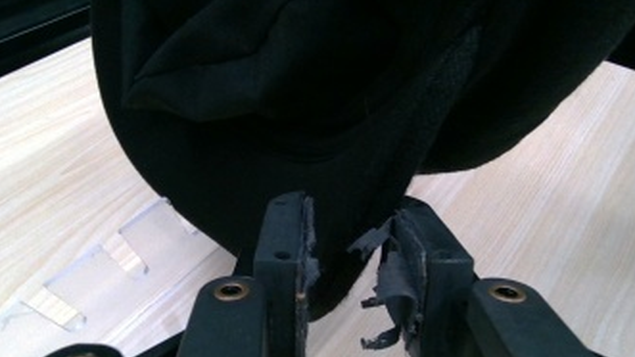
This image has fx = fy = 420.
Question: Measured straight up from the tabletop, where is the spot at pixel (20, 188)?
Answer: 0.0 cm

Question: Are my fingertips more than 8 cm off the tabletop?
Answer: yes

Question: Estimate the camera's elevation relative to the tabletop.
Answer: 23.1 cm

